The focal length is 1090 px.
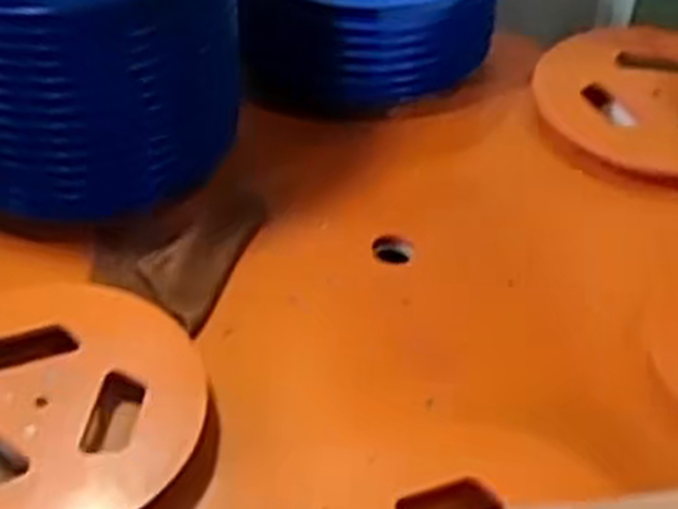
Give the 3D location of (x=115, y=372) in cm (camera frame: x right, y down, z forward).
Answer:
(-19.5, 10.3, 94.1)

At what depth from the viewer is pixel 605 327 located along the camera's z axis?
104.7 cm

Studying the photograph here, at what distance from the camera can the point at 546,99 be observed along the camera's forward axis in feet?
4.059

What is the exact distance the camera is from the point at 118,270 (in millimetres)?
1041

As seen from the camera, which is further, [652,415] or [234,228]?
[234,228]

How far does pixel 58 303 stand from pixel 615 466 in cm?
50.9

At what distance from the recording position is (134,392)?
940 mm

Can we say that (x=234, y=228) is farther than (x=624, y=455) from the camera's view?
Yes

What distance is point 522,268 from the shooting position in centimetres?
108.8

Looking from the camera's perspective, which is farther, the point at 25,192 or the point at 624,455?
the point at 25,192

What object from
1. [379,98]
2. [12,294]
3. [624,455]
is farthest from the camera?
[379,98]

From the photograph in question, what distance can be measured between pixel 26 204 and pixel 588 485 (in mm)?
597

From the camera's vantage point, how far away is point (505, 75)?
133.8 cm

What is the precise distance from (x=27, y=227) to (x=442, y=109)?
508mm

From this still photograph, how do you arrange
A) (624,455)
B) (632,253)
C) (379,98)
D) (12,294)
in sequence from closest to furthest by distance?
(624,455) → (12,294) → (632,253) → (379,98)

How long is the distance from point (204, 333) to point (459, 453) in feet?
0.870

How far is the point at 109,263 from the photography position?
104.7cm

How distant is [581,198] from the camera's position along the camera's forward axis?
1168 millimetres

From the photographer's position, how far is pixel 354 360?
3.360 feet

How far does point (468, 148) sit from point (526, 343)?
0.906ft

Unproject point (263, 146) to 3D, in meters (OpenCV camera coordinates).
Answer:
(-0.080, -0.113, 1.134)

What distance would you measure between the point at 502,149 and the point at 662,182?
0.174m

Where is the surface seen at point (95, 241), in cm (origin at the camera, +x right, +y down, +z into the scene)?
(-24.1, -1.3, 106.2)
